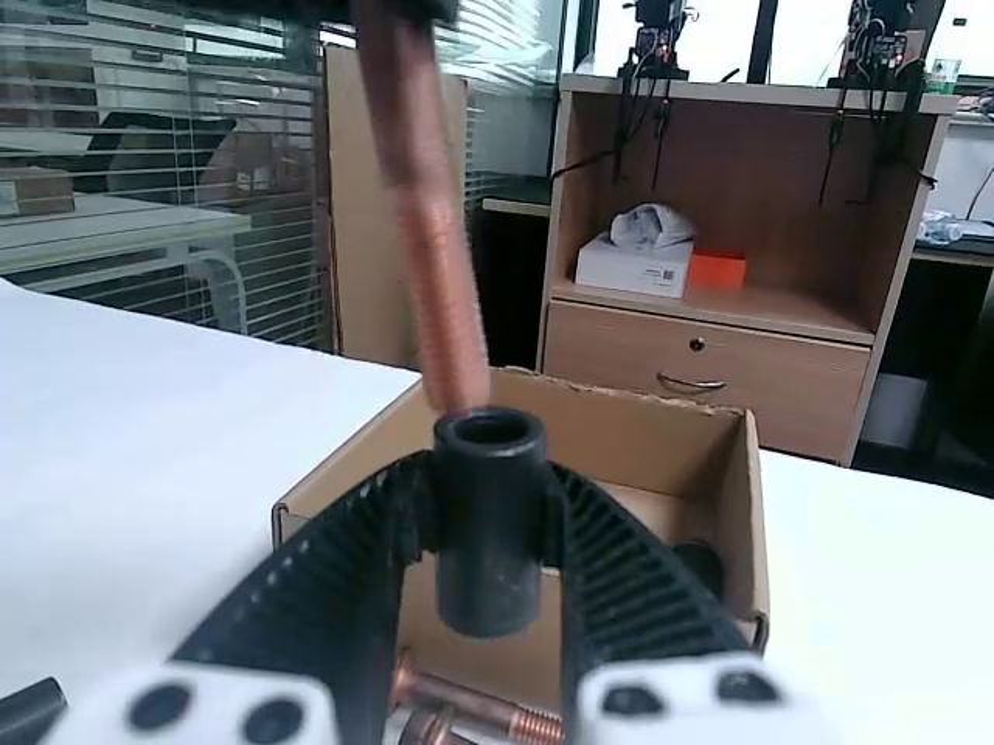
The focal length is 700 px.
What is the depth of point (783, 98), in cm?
86.1
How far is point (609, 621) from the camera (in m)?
0.09
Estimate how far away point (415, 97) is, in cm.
8.4
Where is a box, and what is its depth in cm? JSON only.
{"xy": [653, 427], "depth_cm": 31.4}
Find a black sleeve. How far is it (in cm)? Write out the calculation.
Position in the image: (490, 520)
Endpoints: (495, 407), (495, 638)
Apparent size = 638 − 407 = 231 px
Physical size ≈ 4.1 cm
Distance = focal length × physical size / apparent size = 700 × 4.1 / 231 = 12.4 cm
